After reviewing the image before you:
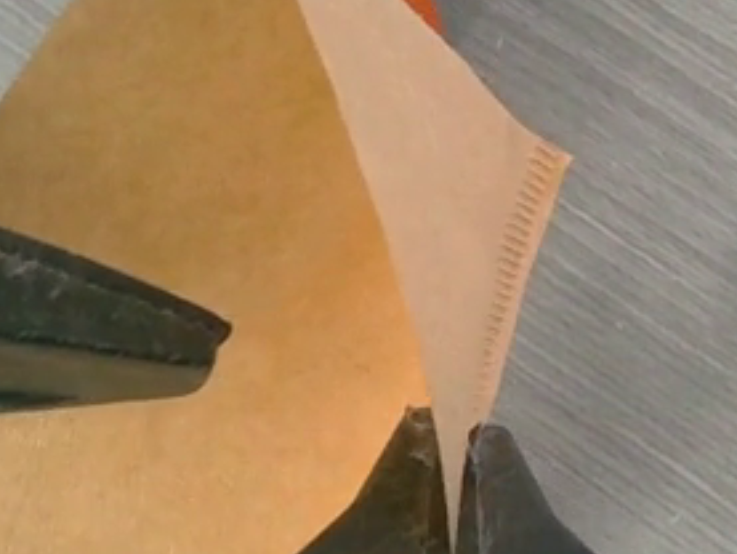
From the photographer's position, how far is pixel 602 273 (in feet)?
1.267

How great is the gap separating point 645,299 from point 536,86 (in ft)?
0.278

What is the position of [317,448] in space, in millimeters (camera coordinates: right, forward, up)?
(-6, 146, -22)

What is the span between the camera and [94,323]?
100 mm

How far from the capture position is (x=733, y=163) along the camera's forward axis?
0.382 m

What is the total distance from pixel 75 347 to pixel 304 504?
5.6 centimetres

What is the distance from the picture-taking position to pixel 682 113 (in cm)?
38.9

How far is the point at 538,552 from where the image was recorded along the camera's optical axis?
0.095 metres

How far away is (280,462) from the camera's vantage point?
0.147 m

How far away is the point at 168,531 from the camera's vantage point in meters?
0.150

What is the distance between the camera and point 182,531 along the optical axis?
0.150 m

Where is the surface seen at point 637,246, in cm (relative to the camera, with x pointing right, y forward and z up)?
(9.2, 38.5, 1.0)

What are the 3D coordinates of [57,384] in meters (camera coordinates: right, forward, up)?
(-0.028, 0.109, -0.010)

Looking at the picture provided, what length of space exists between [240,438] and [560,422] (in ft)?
0.817

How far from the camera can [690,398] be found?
373mm
